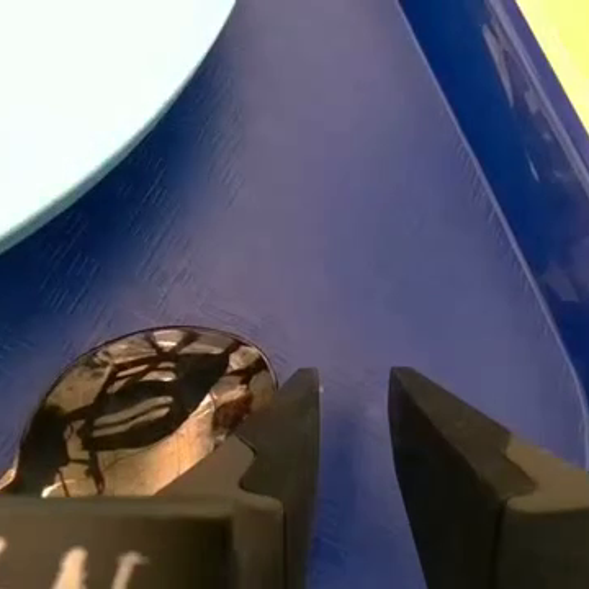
How much up or down, in gripper terms, separates the jaws' aim from the tray at [462, 246]? I need it in millimetres. Answer in JSON. Use signs: + is up.
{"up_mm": 18}
The tray at [462, 246], left of the hand or right of it? Answer in JSON.
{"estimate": "right"}
How much approach distance remains between the fingertips and the tray at [462, 246]? I need it in millimetres. Answer in JSON.
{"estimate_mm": 46}
